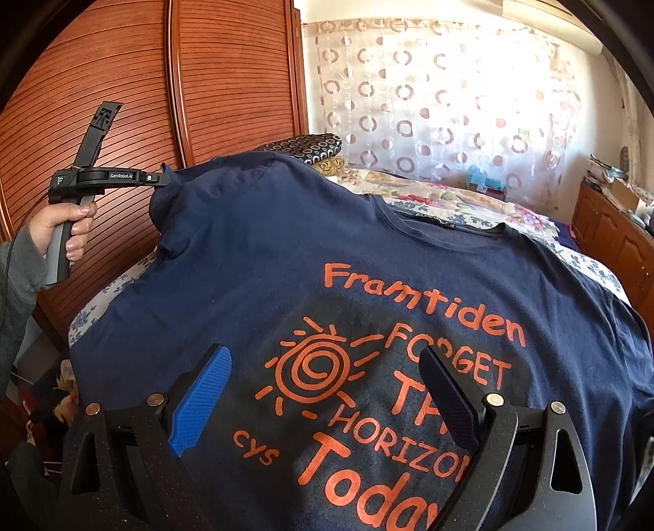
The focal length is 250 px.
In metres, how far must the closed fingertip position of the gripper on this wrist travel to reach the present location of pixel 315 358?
0.04

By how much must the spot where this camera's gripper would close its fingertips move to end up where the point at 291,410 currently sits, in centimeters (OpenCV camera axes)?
(-2.2, 4.1, 0.9)

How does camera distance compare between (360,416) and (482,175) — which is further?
(482,175)

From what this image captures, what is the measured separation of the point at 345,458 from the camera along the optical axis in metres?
0.11

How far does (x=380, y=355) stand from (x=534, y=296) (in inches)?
6.42

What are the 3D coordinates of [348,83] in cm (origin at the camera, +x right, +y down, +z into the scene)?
(18.0, -158.9, 158.9)

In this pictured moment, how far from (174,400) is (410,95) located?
2.09 m

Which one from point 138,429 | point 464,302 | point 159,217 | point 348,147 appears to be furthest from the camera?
point 348,147

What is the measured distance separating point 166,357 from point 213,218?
0.570 ft

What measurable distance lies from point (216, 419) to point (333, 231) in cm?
22.3

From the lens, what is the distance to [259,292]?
218 millimetres

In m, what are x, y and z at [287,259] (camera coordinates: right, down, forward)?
(-0.038, -0.021, 0.251)

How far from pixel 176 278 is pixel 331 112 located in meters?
2.14

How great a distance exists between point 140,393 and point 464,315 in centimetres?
26.3

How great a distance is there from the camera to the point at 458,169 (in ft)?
5.26

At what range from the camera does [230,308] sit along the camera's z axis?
206mm

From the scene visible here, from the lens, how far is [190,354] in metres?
0.17

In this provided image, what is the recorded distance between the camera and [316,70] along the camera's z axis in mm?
1621

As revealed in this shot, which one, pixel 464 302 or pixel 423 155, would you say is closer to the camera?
pixel 464 302

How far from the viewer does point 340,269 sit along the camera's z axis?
235 mm

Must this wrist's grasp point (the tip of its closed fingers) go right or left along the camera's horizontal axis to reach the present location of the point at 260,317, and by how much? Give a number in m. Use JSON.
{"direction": "left", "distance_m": 0.053}

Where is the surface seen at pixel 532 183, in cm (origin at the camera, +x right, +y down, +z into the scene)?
(150.3, -71.5, 129.4)

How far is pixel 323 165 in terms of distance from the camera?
40.7cm

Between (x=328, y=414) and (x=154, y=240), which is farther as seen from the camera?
(x=154, y=240)

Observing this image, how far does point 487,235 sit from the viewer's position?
26.3cm

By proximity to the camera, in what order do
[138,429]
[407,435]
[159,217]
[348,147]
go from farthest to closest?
[348,147] → [159,217] → [407,435] → [138,429]

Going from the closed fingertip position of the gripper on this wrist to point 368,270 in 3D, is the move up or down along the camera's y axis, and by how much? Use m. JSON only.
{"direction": "up", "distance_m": 0.047}
